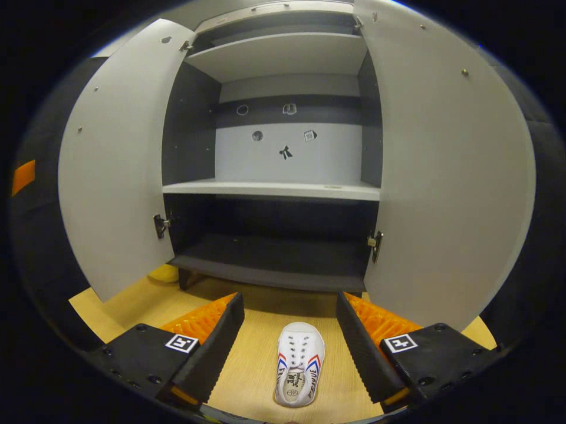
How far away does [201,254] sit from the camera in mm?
430

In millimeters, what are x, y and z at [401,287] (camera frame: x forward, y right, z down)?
(182, 146, 106)

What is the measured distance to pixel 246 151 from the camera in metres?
0.577

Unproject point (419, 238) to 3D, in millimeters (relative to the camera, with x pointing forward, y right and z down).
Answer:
(164, 148, 31)

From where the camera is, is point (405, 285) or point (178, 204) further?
point (178, 204)

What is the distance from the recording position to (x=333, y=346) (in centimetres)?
27.1

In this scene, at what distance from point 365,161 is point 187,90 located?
56.0cm

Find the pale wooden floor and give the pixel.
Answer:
(254, 365)

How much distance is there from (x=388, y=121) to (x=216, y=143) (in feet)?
1.767

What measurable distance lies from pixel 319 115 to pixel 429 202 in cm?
48.7

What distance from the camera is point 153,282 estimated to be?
16.89 inches

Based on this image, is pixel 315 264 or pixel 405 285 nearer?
pixel 405 285

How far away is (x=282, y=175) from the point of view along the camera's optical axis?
1.909ft

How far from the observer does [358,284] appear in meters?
0.320

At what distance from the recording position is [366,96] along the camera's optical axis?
15.05 inches

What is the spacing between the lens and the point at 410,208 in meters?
0.189

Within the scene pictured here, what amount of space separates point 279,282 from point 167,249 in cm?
27.9

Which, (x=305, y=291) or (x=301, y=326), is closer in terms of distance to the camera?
(x=301, y=326)
